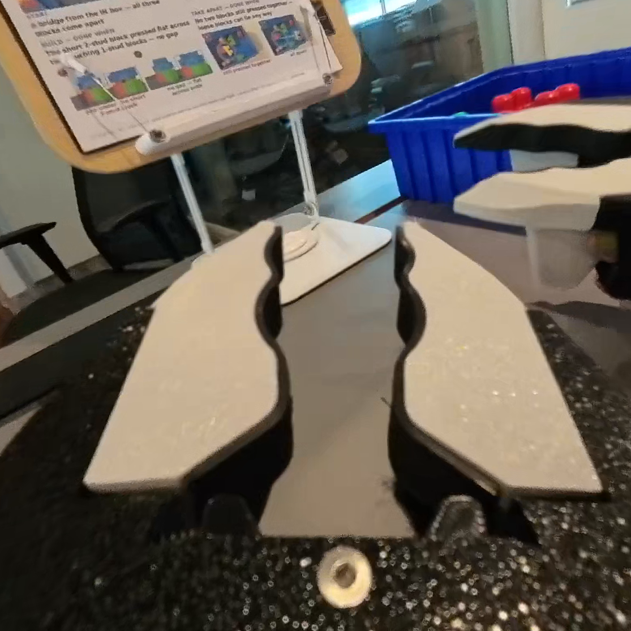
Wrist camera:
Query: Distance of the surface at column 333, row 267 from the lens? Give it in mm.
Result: roughly 446 mm
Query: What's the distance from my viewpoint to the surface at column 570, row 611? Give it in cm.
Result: roughly 5.0 cm
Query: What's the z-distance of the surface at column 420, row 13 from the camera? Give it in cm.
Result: roughly 373.8 cm
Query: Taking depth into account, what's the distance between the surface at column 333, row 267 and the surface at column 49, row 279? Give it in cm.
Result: roughly 363.6 cm
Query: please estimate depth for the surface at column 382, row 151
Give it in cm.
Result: roughly 364.2 cm
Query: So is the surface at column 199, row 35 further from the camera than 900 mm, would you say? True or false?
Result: false
